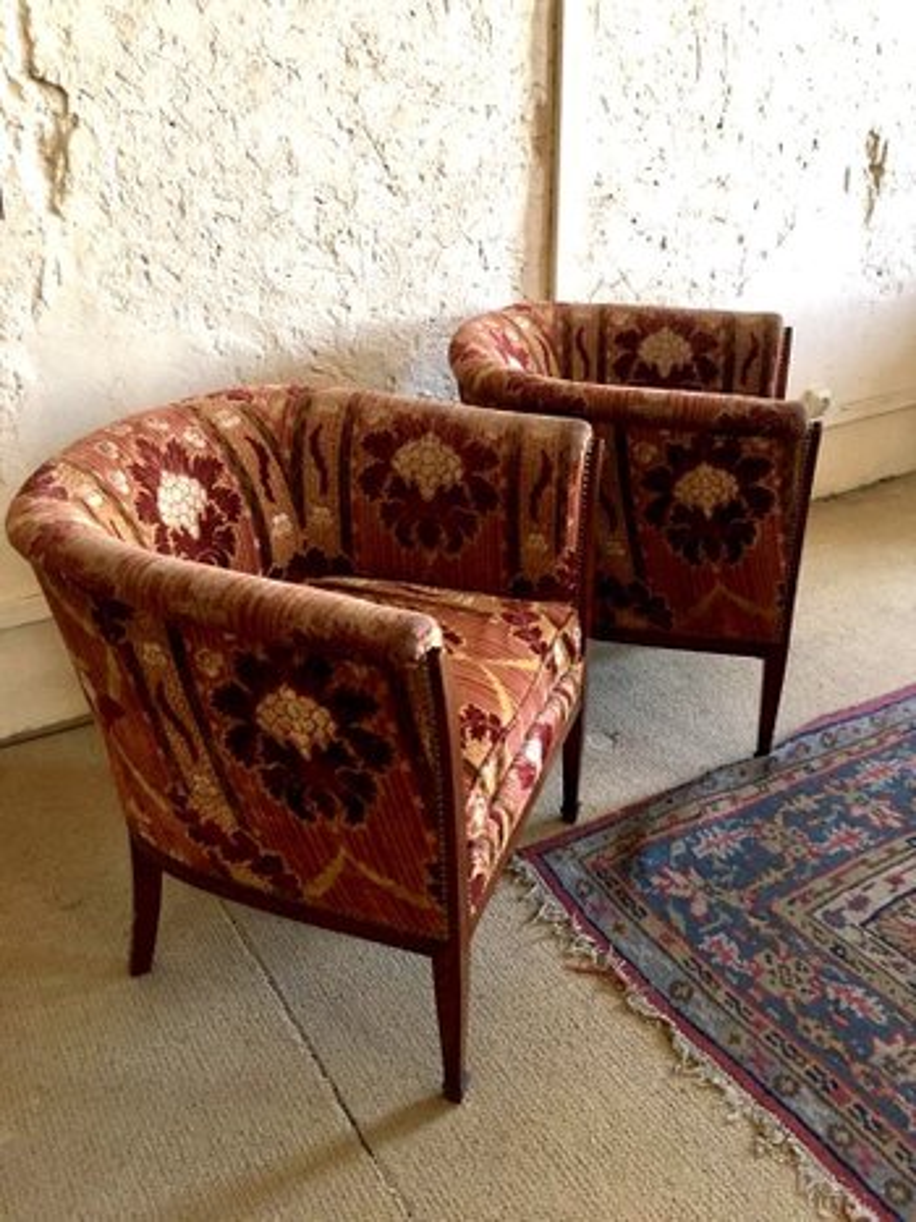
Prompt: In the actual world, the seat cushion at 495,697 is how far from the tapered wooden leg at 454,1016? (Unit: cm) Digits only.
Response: 33

